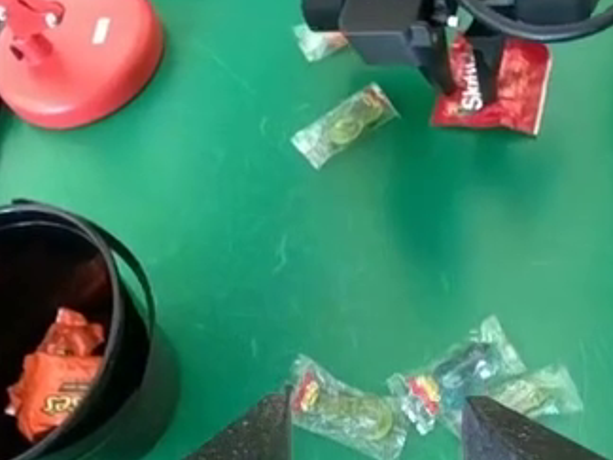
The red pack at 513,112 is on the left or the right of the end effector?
The answer is right.
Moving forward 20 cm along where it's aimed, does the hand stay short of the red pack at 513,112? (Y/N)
Y.
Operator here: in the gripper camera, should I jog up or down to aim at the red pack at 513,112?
Looks like up.
